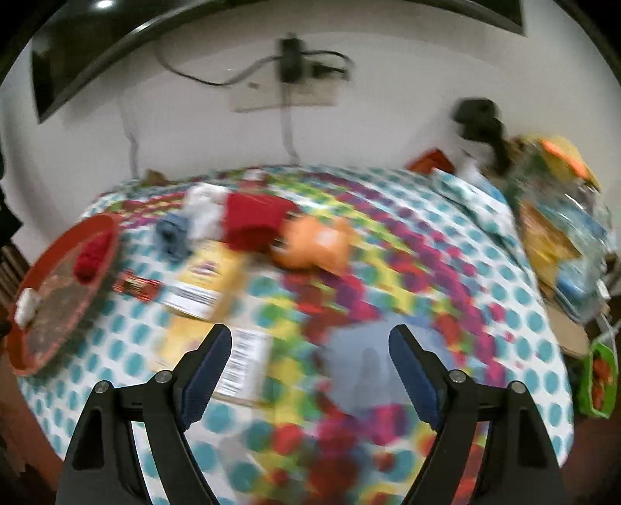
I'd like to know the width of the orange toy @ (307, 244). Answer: 63 mm
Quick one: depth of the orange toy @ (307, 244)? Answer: 211 mm
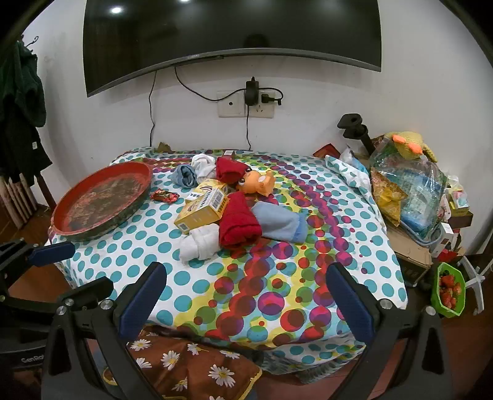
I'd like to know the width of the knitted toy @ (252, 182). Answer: 45 mm
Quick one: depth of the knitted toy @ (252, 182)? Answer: 383 mm
